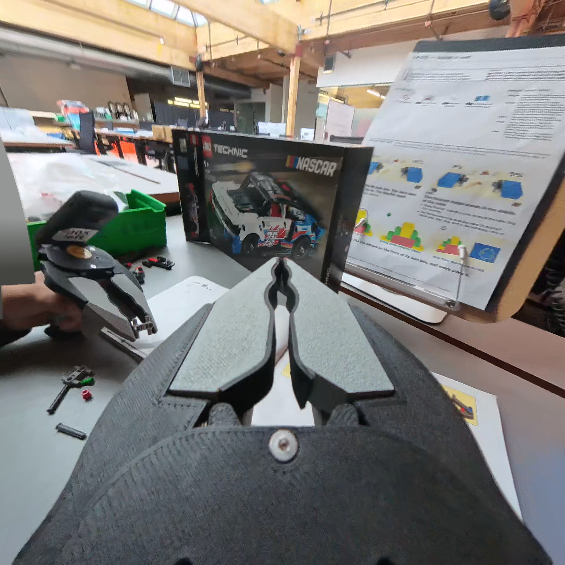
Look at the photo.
How far is point (x=550, y=53) to point (x=450, y=283)? Measure in mm.
=> 390 millimeters
How far is point (x=298, y=372) to point (x=207, y=255)? Measure in mm.
=> 558 millimeters
How far is point (x=356, y=381) to point (x=250, y=287)? Measure in mm.
=> 58 millimeters
Point (x=298, y=372) is it farther from camera than point (x=250, y=287)? (yes/no)
=> no
How far from the camera would you say point (x=207, y=255) is? Measure in mm.
=> 588 millimeters
Check if point (x=547, y=540) is closer to camera than point (x=550, y=53). (yes/no)
=> yes
